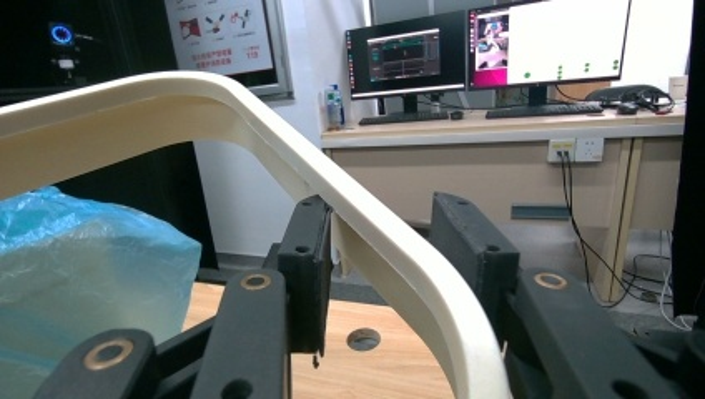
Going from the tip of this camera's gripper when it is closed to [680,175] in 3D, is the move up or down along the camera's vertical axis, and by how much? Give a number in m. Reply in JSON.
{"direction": "up", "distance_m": 0.077}

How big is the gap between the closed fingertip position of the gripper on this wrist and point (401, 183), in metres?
1.50

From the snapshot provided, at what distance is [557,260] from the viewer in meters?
1.76

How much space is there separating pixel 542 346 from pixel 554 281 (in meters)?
0.02

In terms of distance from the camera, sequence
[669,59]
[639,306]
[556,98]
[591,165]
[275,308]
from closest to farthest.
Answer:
[275,308], [591,165], [639,306], [556,98], [669,59]

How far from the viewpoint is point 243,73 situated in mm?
1637

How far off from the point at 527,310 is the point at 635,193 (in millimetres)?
1550

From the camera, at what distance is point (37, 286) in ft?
0.54

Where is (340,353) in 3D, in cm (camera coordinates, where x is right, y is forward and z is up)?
(-1.5, 50.0, -21.3)

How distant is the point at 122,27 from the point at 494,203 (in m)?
1.67

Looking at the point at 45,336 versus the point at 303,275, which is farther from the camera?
the point at 45,336

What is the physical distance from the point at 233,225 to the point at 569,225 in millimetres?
1620

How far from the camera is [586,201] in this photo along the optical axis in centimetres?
133.4

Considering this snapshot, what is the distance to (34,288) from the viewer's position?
6.41 inches

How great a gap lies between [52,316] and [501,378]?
0.20m

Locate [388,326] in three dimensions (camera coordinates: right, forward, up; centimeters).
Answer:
(5.6, 54.5, -19.1)

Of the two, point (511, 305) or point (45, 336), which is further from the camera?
point (45, 336)

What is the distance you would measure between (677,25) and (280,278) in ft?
8.66

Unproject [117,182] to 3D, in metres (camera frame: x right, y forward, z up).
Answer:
(-1.047, 1.604, 0.081)

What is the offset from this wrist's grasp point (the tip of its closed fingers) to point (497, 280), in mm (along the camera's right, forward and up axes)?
(22, -37, -9)

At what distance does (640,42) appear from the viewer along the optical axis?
6.301ft

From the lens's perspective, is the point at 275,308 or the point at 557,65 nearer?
the point at 275,308

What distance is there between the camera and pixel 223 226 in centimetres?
203.6

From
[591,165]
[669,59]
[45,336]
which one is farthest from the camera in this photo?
[669,59]

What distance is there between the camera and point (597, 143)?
1248mm

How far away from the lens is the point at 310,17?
152.9cm

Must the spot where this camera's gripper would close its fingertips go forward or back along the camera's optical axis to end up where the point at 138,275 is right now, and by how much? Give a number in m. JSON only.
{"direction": "forward", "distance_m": 0.084}
